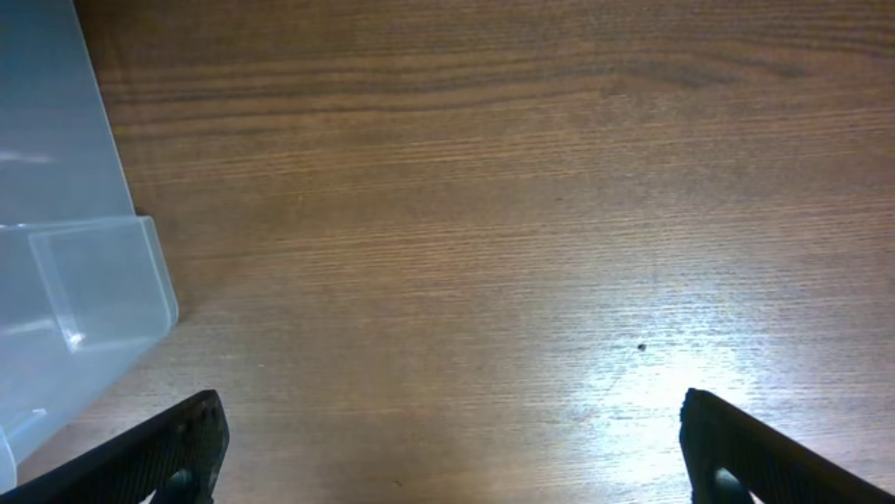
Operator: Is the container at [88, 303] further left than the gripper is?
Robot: yes
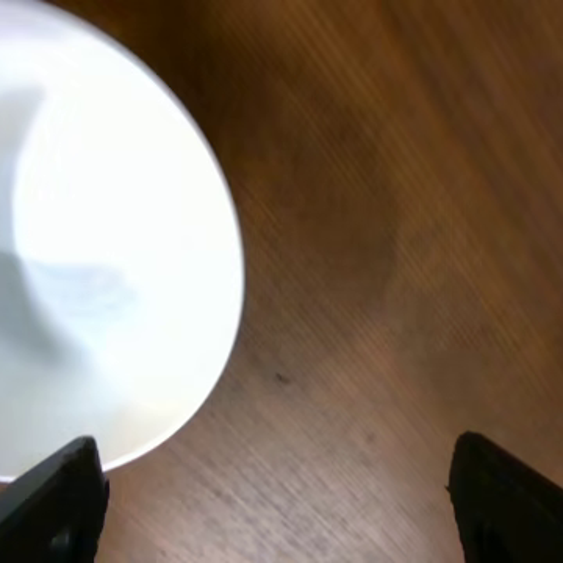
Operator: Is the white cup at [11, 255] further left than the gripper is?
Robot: yes
